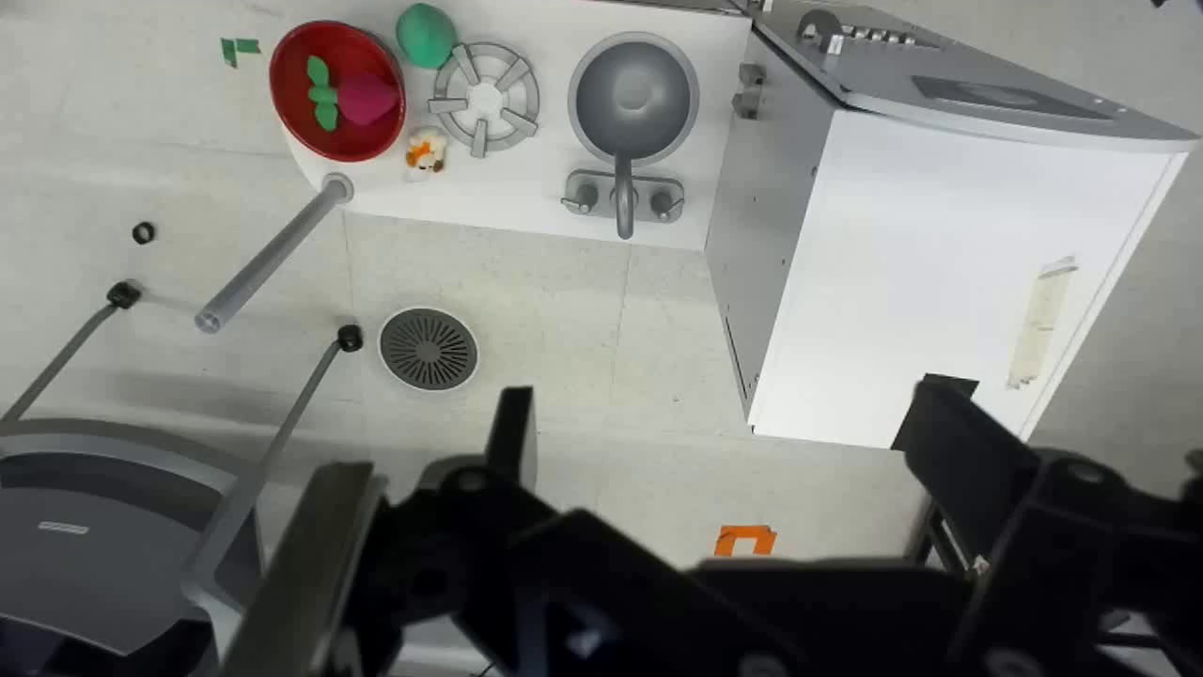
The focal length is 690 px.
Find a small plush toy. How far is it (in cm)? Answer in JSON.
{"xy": [428, 139], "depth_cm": 87.6}
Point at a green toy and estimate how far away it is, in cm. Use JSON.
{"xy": [428, 39], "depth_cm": 78.1}
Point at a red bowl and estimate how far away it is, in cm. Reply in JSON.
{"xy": [327, 40], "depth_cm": 79.3}
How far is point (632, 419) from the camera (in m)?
1.64
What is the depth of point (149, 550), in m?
1.23
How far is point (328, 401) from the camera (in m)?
1.68
